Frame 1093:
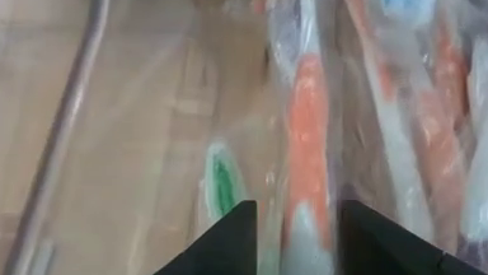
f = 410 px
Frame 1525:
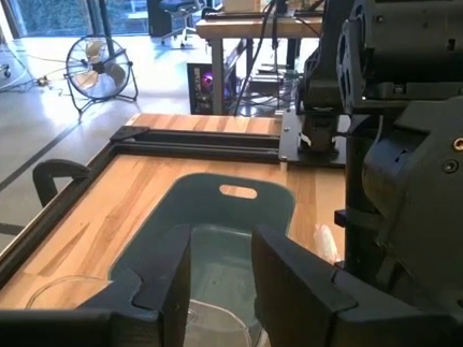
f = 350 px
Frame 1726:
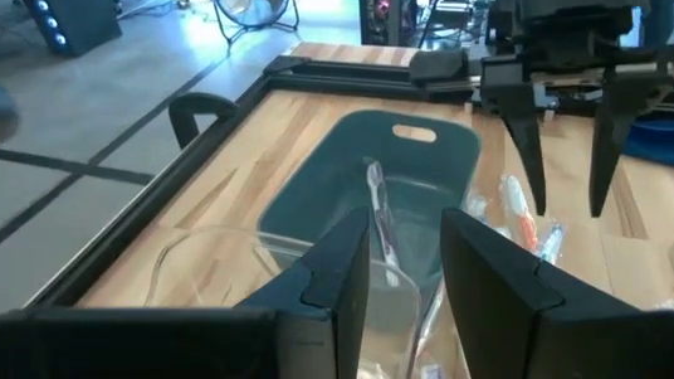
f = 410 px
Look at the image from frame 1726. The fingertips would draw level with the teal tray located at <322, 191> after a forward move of 26.1 cm.
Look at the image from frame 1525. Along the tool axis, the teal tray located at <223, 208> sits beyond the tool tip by 30.9 cm.
